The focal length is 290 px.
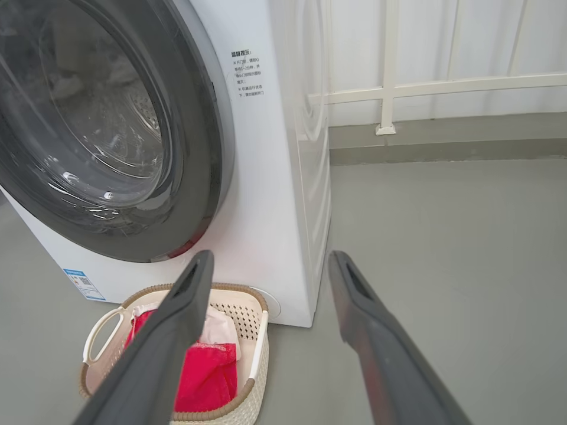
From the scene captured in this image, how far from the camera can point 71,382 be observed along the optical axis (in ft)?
1.704

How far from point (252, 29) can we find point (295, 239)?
10.12 inches

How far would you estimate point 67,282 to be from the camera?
0.764 meters

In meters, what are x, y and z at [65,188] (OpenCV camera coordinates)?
(-0.363, -0.040, 0.451)

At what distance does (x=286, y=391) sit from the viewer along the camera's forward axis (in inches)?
18.23

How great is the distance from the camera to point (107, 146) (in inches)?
17.42

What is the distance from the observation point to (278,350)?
1.711 ft

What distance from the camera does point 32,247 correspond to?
3.080ft

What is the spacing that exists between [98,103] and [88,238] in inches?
9.12

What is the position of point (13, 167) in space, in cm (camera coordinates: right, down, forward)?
(-43.4, -7.2, 42.2)

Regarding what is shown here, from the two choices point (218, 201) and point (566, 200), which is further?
point (566, 200)

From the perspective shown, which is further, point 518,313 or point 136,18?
point 518,313

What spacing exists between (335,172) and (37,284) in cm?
99.5

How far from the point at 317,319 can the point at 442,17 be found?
0.935 meters

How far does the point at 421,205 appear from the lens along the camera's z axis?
2.637ft

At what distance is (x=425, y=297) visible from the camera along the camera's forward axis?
1.864 feet

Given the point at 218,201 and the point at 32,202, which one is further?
the point at 32,202

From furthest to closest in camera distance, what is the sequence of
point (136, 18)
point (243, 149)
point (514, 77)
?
1. point (514, 77)
2. point (243, 149)
3. point (136, 18)

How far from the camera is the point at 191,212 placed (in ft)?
1.261

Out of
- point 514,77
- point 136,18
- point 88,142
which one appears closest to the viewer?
point 136,18

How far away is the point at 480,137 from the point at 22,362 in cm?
136.7

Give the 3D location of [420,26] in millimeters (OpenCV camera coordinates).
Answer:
(416, -565, 892)

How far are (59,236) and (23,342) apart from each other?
299 mm
